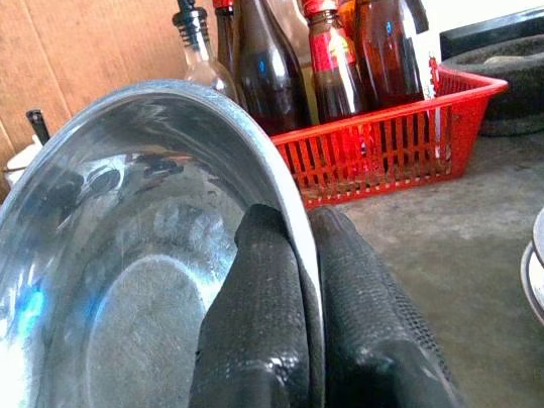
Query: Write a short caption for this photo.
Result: Gripper holding a metal bowl near bottles
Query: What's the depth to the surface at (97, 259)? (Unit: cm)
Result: 16.6
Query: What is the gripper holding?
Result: A shiny metal bowl
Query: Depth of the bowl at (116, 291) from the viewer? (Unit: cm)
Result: 16.2
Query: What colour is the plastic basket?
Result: Red
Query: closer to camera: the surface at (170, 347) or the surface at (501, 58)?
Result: surface at (170, 347)
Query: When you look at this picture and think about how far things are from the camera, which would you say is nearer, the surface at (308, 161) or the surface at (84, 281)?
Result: surface at (84, 281)
